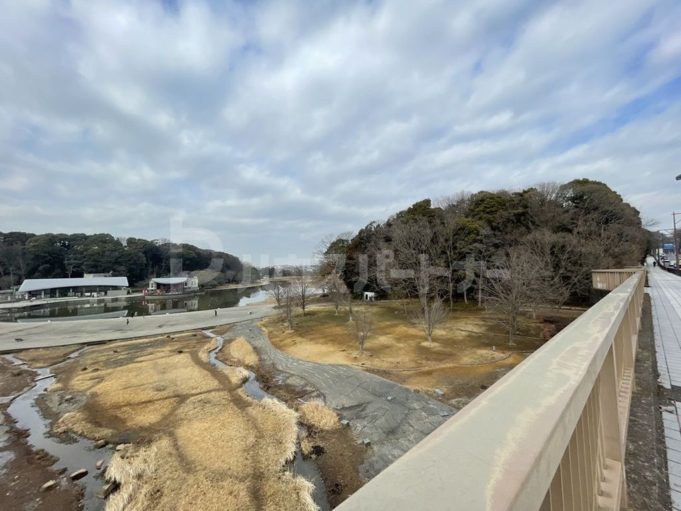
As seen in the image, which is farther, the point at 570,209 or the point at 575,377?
the point at 570,209

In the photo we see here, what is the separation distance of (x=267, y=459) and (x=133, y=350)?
1312cm

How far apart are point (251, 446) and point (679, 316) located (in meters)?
9.97

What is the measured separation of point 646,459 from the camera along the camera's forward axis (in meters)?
1.99

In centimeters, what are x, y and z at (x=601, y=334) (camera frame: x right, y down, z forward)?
(130, 39, 147)

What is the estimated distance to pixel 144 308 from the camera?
112 ft

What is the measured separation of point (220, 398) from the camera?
888cm

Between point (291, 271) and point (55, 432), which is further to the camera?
point (291, 271)

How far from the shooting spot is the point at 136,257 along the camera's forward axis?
2106 inches

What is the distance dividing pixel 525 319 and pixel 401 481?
18.3 metres

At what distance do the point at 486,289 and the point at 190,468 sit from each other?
50.8 feet

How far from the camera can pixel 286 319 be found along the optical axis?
826 inches

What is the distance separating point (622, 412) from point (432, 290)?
805 inches

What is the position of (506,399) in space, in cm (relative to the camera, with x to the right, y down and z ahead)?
(49, 42, 87)

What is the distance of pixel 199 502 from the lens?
4969 mm

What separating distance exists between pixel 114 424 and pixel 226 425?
10.4 feet

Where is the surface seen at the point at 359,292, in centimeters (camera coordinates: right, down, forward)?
(189, 369, 2953)

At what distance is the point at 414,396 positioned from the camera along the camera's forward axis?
8.15 metres

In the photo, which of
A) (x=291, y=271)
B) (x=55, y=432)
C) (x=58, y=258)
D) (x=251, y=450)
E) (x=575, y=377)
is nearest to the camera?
(x=575, y=377)

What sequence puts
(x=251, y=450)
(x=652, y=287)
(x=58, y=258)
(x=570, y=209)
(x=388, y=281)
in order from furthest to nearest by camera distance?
(x=58, y=258), (x=388, y=281), (x=570, y=209), (x=652, y=287), (x=251, y=450)

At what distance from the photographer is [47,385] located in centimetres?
1102

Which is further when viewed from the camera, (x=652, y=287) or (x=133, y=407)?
(x=652, y=287)

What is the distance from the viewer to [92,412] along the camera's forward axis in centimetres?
845
